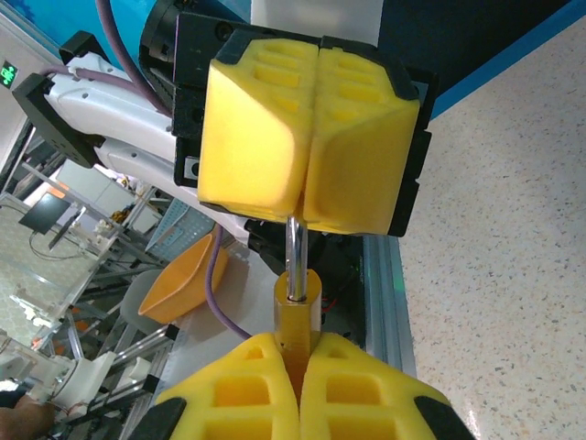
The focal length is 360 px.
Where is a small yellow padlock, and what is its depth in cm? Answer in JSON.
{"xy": [295, 321], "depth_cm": 8.2}
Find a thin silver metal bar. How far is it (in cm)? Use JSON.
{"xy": [294, 252], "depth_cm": 7.8}
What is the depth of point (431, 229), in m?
0.41
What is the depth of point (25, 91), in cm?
31.9
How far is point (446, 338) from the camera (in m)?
0.32
